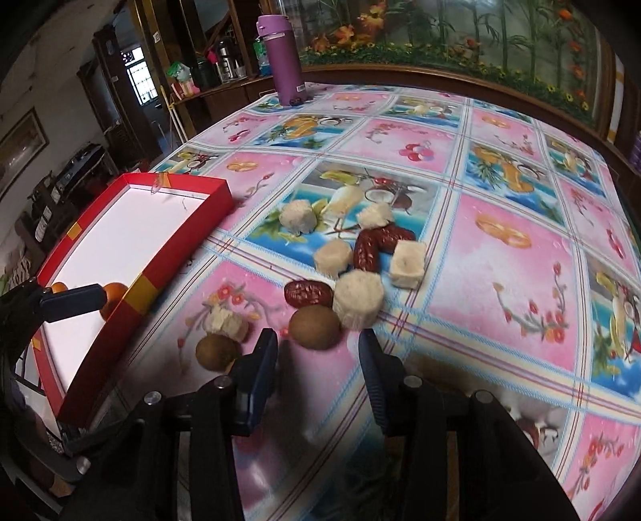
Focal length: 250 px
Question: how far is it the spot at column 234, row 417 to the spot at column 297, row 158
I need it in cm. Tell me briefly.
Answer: Approximately 25.8 cm.

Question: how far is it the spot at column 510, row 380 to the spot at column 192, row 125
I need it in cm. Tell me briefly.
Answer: Approximately 232.2 cm.

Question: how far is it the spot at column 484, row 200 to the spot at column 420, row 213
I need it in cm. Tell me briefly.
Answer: Approximately 7.1 cm.

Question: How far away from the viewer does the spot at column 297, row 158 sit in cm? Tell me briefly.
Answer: Around 25.7 cm.

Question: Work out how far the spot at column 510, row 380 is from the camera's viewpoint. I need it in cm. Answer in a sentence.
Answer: The depth is 9.5 cm.

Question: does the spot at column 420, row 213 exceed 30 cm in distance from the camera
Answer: no

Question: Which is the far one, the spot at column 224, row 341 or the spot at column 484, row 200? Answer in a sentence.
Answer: It would be the spot at column 484, row 200.

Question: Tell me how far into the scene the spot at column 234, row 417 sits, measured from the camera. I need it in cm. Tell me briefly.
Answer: Depth: 6.5 cm.

